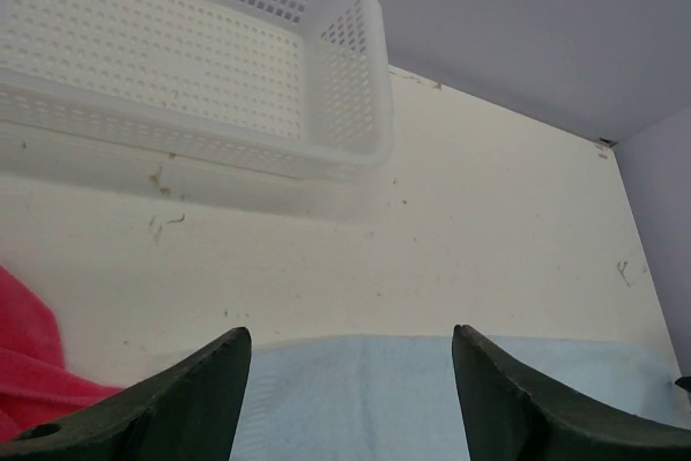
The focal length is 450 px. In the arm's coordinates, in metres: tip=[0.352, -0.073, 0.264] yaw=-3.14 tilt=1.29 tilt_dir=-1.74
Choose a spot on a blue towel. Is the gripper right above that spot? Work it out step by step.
Blue towel: pixel (350, 439)
Where the gripper would land: (199, 396)
Error right in the image ≈ 0.134 m
Error up in the image ≈ -0.030 m
Image right, in the arm's axes = (cos(yaw), sin(yaw)) = (cos(-3.14), sin(-3.14)) = (-1.000, -0.002)
Image up, in the arm's axes = (-sin(yaw), cos(yaw)) = (0.002, -1.000)
Move = error right × image right + error up × image up = 0.134 × (-1.000, -0.002) + (-0.030) × (0.002, -1.000) = (-0.134, 0.030) m
Target = tip + move = (0.352, -0.073) + (-0.134, 0.030) = (0.218, -0.043) m
Length of the move = √((-0.134)² + 0.030²) = 0.137 m
Lined up (within 0.02 m)? 0.137 ≥ 0.02, so no
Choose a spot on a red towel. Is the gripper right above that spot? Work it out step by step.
Red towel: pixel (39, 391)
Where the gripper would land: (199, 396)
Error right in the image ≈ -0.100 m
Error up in the image ≈ -0.005 m
Image right, in the arm's axes = (cos(yaw), sin(yaw)) = (cos(-3.14), sin(-3.14)) = (-1.000, -0.002)
Image up, in the arm's axes = (-sin(yaw), cos(yaw)) = (0.002, -1.000)
Move = error right × image right + error up × image up = -0.100 × (-1.000, -0.002) + (-0.005) × (0.002, -1.000) = (0.100, 0.005) m
Target = tip + move = (0.352, -0.073) + (0.100, 0.005) = (0.452, -0.068) m
Length of the move = √(0.100² + 0.005²) = 0.100 m
Lined up (within 0.02 m)? 0.100 ≥ 0.02, so no
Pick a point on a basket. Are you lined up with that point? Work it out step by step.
Basket: pixel (250, 72)
Where the gripper would land: (199, 396)
Error right in the image ≈ 0.002 m
Error up in the image ≈ 0.330 m
Image right, in the arm's axes = (cos(yaw), sin(yaw)) = (cos(-3.14), sin(-3.14)) = (-1.000, -0.002)
Image up, in the arm's axes = (-sin(yaw), cos(yaw)) = (0.002, -1.000)
Move = error right × image right + error up × image up = 0.002 × (-1.000, -0.002) + 0.330 × (0.002, -1.000) = (-0.001, -0.330) m
Target = tip + move = (0.352, -0.073) + (-0.001, -0.330) = (0.351, -0.403) m
Length of the move = √((-0.001)² + (-0.330)²) = 0.330 m
Lined up (within 0.02 m)? 0.330 ≥ 0.02, so no
